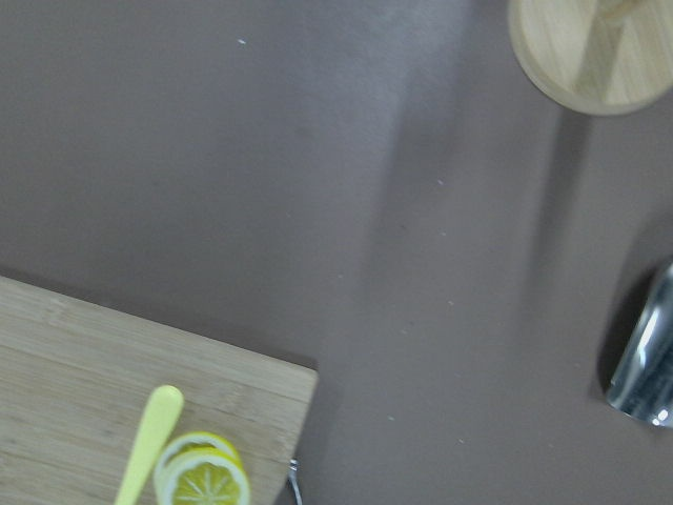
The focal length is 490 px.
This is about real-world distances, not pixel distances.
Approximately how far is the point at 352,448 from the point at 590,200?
261mm

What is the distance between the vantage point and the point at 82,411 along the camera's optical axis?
0.334 meters

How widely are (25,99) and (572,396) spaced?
1.510 feet

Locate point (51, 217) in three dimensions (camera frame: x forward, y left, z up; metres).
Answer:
(0.348, 0.206, 0.024)

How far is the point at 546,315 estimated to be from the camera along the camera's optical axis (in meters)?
0.370

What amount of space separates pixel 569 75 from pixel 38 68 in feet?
1.285

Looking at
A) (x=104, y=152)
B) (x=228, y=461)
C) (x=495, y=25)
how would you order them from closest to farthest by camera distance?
(x=228, y=461), (x=104, y=152), (x=495, y=25)

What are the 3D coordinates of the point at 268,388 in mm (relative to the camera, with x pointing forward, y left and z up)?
(338, 48, -96)

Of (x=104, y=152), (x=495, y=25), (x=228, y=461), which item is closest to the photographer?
(x=228, y=461)

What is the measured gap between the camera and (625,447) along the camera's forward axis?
37.2 centimetres

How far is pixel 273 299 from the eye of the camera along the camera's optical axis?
1.170ft

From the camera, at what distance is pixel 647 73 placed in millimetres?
369

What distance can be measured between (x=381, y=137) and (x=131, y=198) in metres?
0.188

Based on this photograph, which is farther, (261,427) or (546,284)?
(546,284)

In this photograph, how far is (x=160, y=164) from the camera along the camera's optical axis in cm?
35.5

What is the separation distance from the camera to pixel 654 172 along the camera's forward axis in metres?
0.380

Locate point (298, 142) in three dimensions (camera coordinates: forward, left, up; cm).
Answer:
(36.1, 3.0, 8.1)

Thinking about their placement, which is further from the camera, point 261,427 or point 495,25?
point 495,25

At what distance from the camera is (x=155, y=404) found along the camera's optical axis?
32.8 cm

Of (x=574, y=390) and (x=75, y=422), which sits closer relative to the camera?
(x=75, y=422)

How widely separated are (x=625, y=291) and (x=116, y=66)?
1.373 ft

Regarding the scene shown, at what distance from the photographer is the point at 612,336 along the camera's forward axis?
37.3 centimetres
